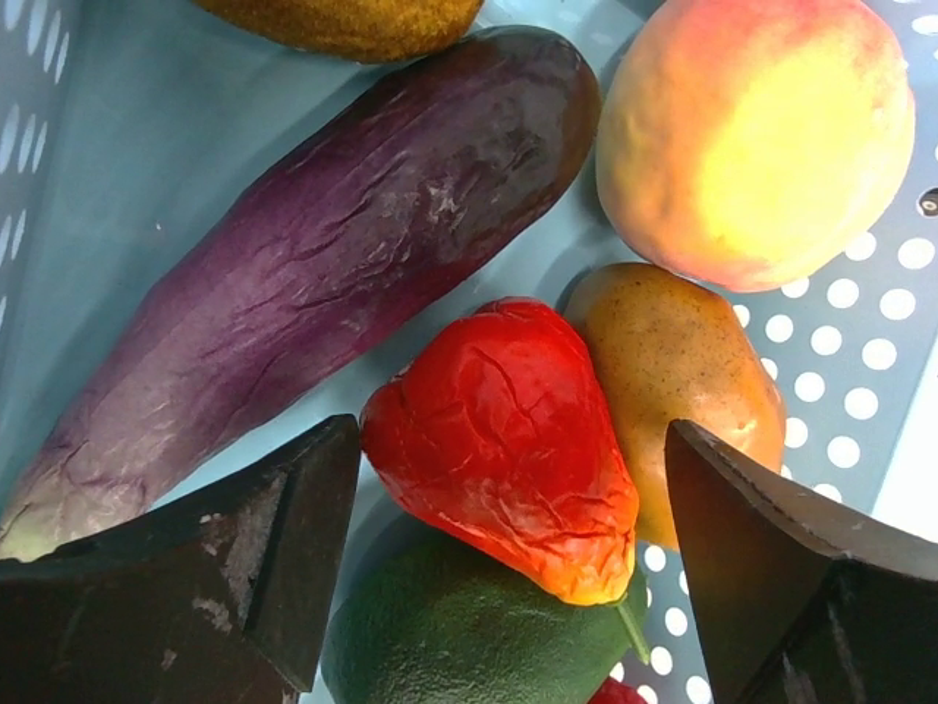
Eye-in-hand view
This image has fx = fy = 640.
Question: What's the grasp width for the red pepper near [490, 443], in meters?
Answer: 0.045

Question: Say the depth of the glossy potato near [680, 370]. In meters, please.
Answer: 0.156

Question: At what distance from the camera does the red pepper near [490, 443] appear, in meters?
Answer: 0.128

